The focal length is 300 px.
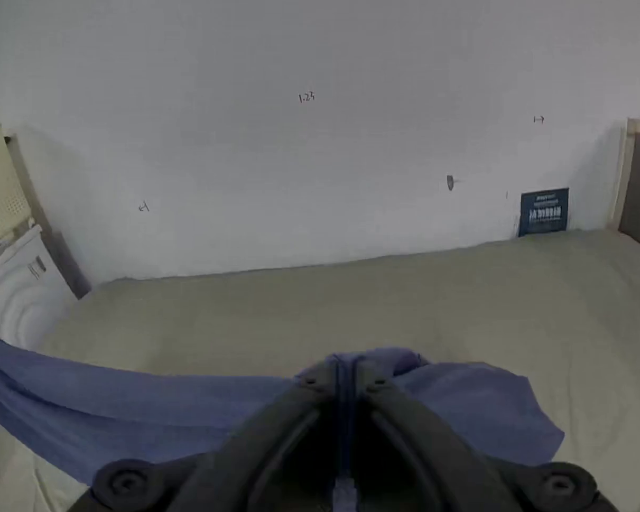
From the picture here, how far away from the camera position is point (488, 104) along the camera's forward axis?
61.3cm

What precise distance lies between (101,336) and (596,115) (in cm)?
163.4

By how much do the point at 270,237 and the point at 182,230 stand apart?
325 mm

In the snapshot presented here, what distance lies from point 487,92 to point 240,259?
89.3cm

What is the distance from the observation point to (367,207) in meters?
0.822

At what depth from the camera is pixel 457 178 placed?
733 millimetres

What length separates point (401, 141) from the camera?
2.325ft

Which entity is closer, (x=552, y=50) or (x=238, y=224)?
(x=552, y=50)

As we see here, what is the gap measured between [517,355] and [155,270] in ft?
3.962

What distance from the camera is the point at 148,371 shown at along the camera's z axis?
2.061ft

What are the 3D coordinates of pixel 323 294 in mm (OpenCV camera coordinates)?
(9, 99, 766)

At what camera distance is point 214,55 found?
649 mm

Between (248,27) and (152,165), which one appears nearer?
(248,27)

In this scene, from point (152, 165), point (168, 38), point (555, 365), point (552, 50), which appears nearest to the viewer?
point (555, 365)

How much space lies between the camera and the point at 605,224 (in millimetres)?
677

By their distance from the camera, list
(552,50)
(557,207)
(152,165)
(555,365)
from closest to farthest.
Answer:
(555,365), (552,50), (557,207), (152,165)

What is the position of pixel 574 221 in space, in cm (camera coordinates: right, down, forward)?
(80.8, -9.5, 72.0)

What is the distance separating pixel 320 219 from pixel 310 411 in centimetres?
79.6

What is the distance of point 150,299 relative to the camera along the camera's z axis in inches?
36.37

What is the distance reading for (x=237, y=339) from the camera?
2.235ft

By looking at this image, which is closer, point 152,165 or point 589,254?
point 589,254

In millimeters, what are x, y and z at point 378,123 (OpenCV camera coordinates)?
(142, -332, 693)

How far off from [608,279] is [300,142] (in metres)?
0.857
